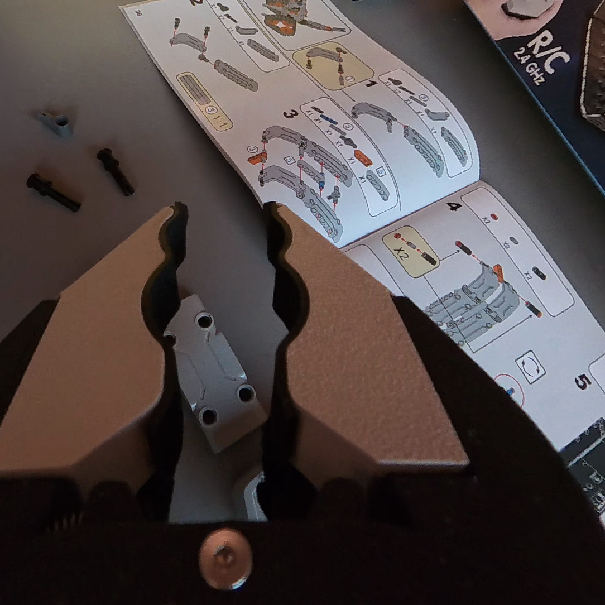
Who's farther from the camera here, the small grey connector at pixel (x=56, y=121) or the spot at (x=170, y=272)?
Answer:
small grey connector at pixel (x=56, y=121)
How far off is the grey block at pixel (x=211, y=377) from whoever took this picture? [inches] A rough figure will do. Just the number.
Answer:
7
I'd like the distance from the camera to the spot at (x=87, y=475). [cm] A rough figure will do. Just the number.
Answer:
6
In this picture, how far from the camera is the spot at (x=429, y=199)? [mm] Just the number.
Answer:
235
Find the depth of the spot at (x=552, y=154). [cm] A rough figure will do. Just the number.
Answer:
27
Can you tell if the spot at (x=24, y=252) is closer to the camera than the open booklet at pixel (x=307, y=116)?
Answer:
yes
